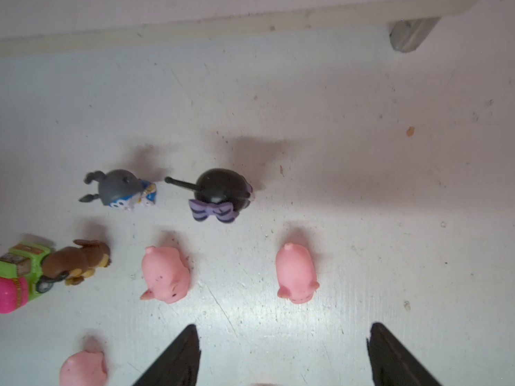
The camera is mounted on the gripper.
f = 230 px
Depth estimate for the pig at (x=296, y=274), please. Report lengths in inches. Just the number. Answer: 7.2
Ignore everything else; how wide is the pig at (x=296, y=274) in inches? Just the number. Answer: 1.2
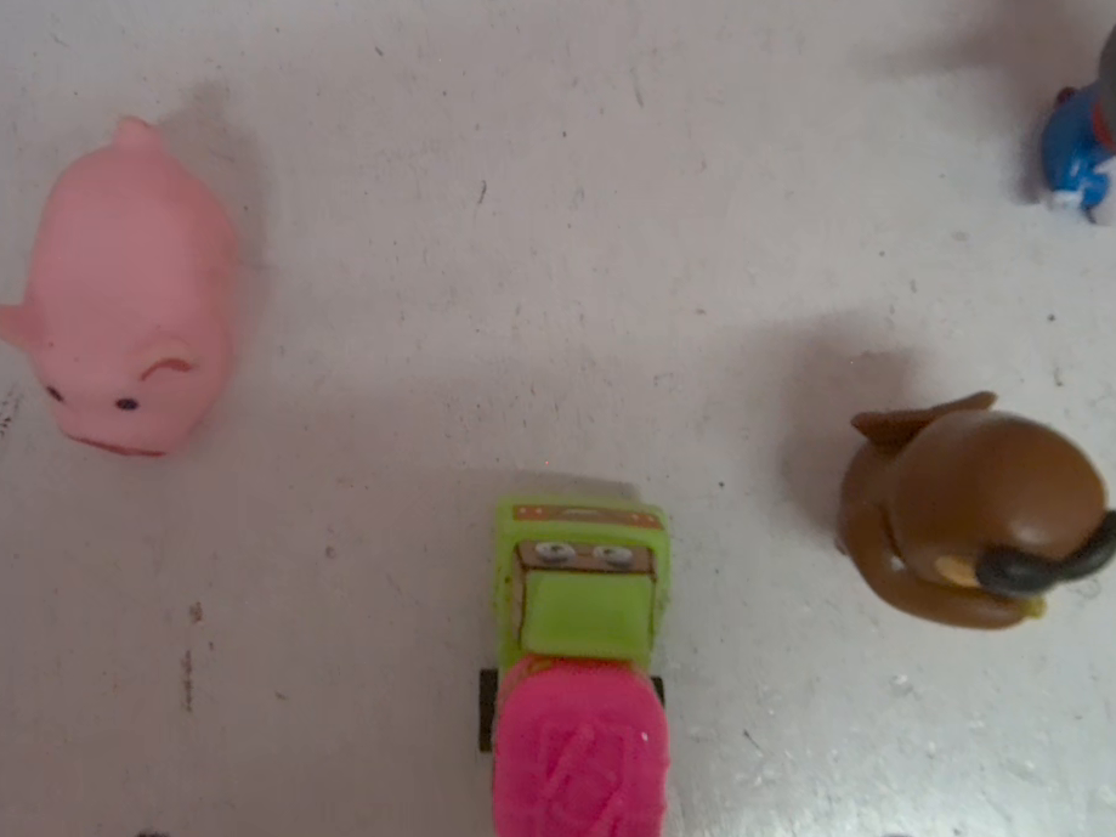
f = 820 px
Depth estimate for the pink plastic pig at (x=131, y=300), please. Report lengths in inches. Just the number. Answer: 4.9
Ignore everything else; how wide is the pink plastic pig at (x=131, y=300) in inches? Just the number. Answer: 1.5
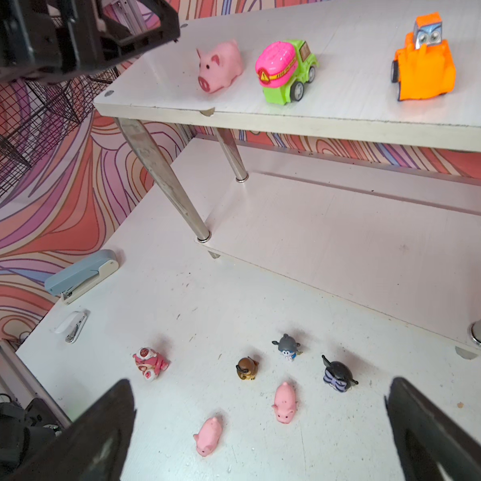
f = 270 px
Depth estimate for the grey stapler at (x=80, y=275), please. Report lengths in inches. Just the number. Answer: 24.3
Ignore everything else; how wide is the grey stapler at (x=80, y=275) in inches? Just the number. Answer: 2.6
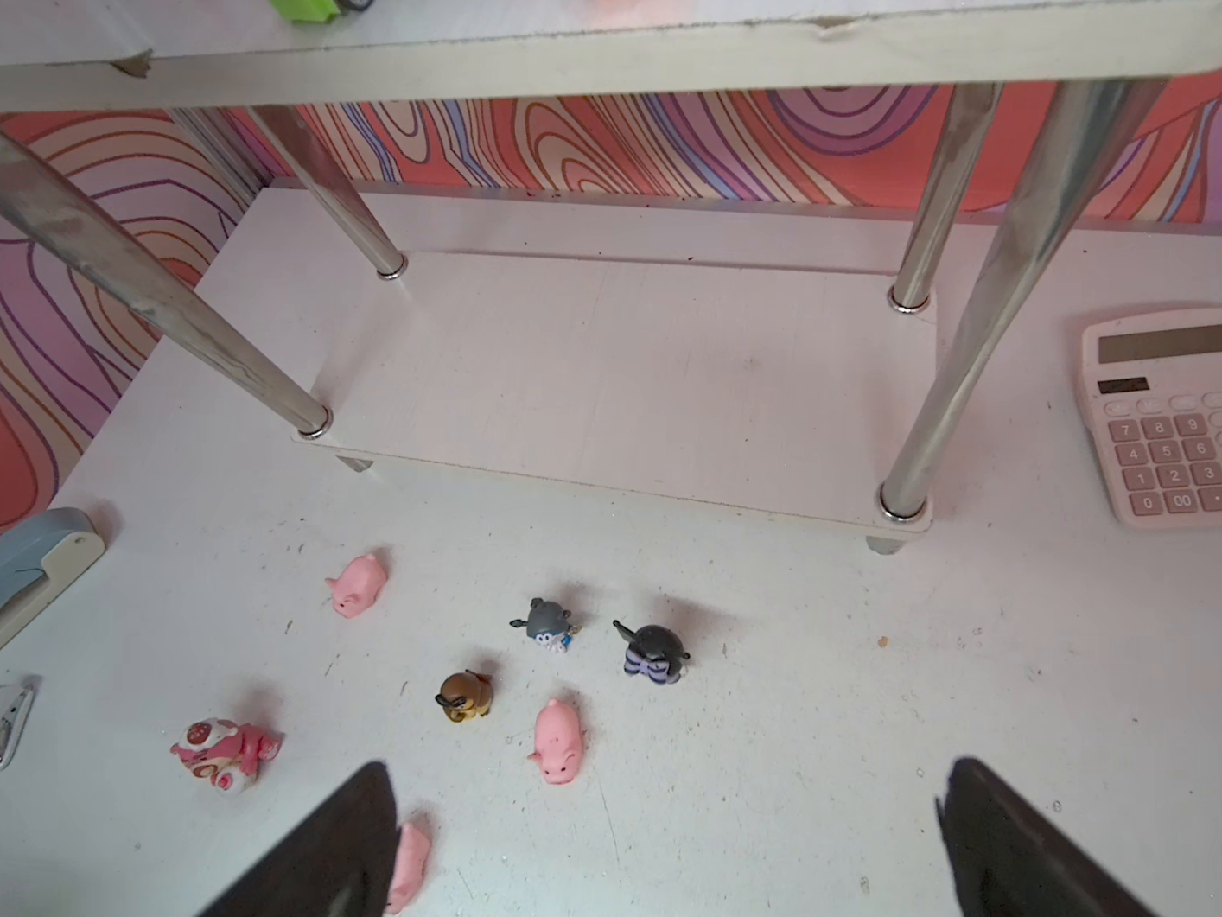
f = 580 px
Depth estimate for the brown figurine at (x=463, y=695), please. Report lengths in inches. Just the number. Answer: 15.8
